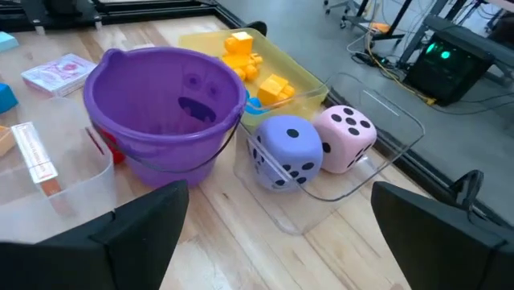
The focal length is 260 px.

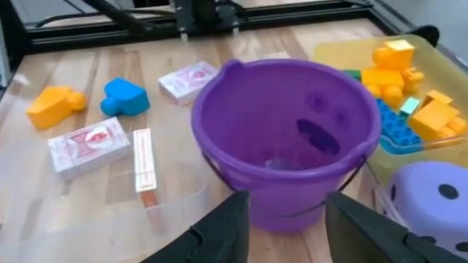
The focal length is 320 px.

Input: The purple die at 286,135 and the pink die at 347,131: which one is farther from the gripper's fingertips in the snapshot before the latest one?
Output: pink die
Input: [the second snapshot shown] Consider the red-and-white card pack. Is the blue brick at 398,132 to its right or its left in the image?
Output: right
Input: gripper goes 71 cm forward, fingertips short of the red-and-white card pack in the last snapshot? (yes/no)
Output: No.
